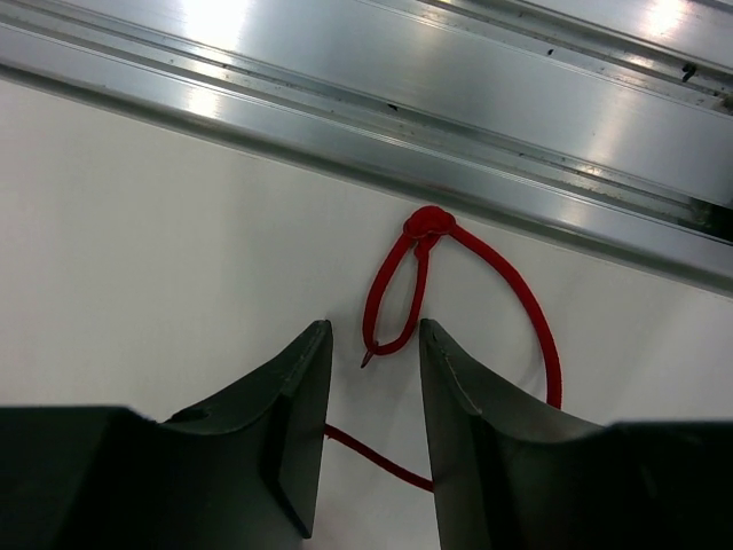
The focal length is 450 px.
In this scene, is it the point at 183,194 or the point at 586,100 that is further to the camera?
the point at 183,194

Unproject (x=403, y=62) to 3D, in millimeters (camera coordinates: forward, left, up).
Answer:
(113, -8, 54)

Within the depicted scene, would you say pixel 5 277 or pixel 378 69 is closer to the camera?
pixel 378 69

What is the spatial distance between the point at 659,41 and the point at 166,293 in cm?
15.9

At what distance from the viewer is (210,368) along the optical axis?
6.48 inches

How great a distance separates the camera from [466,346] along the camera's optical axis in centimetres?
15.2

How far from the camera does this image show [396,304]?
14.6cm

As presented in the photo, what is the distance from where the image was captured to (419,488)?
18.5 centimetres

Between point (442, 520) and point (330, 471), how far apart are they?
0.089 m

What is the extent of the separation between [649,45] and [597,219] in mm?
45

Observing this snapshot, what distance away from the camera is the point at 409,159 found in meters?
0.125

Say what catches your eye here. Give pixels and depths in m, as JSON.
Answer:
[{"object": "aluminium rail", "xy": [458, 69], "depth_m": 0.113}]

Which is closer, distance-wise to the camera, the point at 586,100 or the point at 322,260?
the point at 586,100

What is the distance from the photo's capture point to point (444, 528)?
101 millimetres

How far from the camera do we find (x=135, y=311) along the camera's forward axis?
0.511 feet

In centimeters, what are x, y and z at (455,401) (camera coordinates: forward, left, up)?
(8.5, -1.6, -2.4)

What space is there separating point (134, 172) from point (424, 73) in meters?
0.089

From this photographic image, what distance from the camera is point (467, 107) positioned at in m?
0.117
